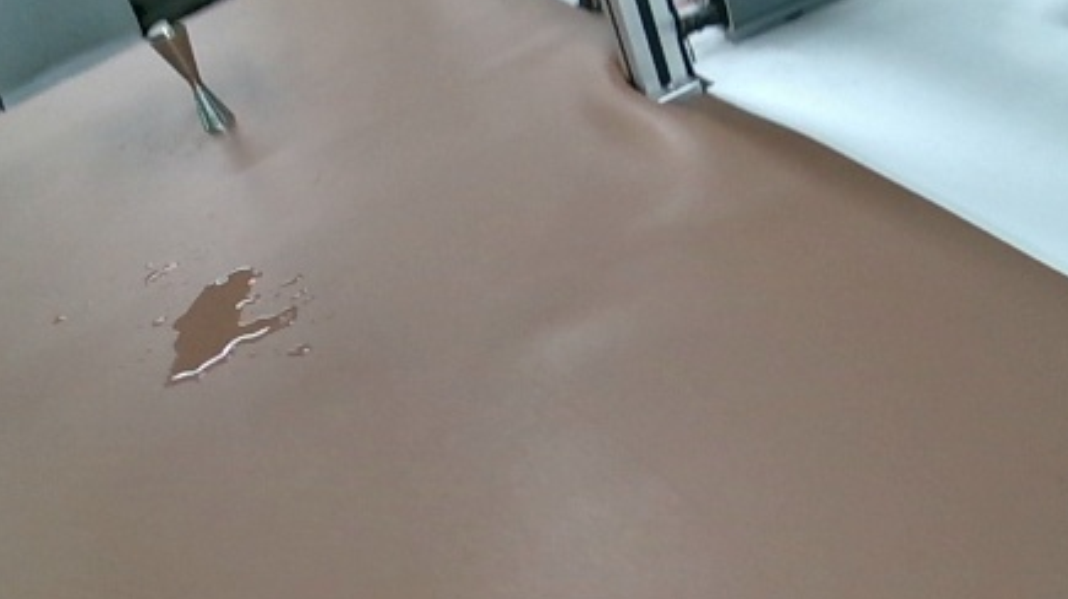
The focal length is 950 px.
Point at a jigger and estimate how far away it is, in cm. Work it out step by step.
Pixel: (168, 35)
Opposite edges: (160, 22), (220, 132)
Size in pixels = sqrt((220 - 160)^2 + (132 - 22)^2) = 125 px
Actual size: about 15.9 cm
Depth = focal length * actual size / size in pixels = 950 * 15.9 / 125 = 120.8 cm
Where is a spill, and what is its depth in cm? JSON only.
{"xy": [212, 330], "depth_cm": 74.5}
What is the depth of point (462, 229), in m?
0.719
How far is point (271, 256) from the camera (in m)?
0.805
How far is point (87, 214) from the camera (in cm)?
107.0
